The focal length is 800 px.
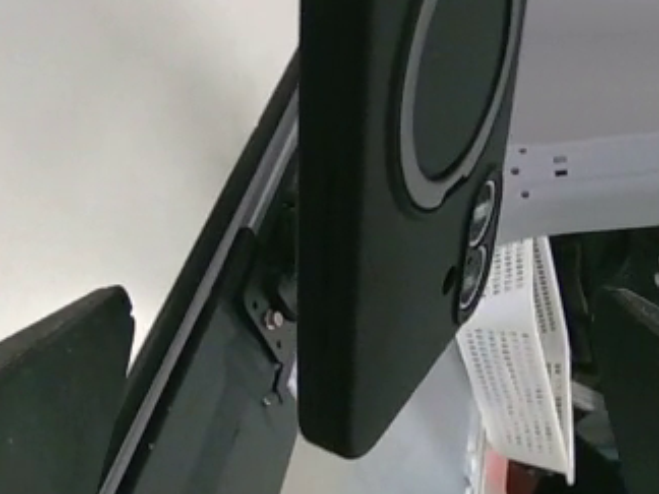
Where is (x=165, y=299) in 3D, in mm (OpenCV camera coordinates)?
(-95, 30, 472)

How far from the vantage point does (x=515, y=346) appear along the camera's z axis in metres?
0.92

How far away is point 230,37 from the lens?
58.3 centimetres

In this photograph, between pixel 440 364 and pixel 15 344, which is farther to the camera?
pixel 440 364

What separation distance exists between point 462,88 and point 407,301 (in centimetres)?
4.2

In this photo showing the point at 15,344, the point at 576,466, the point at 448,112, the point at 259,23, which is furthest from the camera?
the point at 576,466

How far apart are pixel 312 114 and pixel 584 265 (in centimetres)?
200.3

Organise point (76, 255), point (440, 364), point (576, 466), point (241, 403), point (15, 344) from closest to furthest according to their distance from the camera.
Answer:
point (15, 344)
point (76, 255)
point (241, 403)
point (440, 364)
point (576, 466)

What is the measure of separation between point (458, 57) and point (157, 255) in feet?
1.16

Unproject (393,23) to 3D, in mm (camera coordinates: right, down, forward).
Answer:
(9, -33, 115)

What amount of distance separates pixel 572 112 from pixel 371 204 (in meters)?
0.78

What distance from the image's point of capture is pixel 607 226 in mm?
519

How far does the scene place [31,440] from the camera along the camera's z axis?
0.11m

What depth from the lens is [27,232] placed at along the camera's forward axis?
0.38 metres

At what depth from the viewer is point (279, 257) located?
0.58 metres

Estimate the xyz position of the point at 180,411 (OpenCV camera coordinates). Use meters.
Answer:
(-0.085, 0.094, 0.465)

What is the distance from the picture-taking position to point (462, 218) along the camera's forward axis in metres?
0.17

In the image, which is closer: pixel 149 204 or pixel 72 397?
pixel 72 397

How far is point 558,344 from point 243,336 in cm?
78.9

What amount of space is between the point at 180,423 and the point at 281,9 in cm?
36.7

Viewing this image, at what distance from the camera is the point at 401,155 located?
0.434 feet

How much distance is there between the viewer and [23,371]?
105mm

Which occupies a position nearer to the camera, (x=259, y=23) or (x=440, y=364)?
(x=259, y=23)
